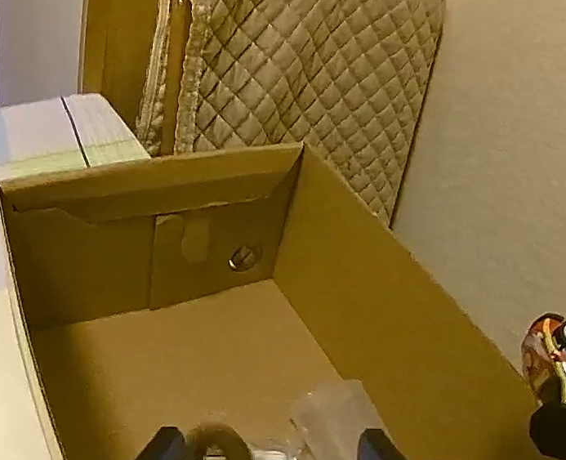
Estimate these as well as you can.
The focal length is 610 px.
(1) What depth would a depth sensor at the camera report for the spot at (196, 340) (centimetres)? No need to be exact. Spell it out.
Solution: forty-two centimetres
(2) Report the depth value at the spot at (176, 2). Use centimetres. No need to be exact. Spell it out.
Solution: sixty-three centimetres
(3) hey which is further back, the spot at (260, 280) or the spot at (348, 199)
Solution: the spot at (260, 280)
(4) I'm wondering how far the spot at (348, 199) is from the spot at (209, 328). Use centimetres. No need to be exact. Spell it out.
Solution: fourteen centimetres
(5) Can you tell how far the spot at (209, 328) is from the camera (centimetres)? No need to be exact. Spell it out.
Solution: forty-four centimetres
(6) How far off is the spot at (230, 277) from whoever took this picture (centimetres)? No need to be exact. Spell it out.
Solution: forty-six centimetres
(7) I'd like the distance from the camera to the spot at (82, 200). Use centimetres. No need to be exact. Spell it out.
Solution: thirty-five centimetres
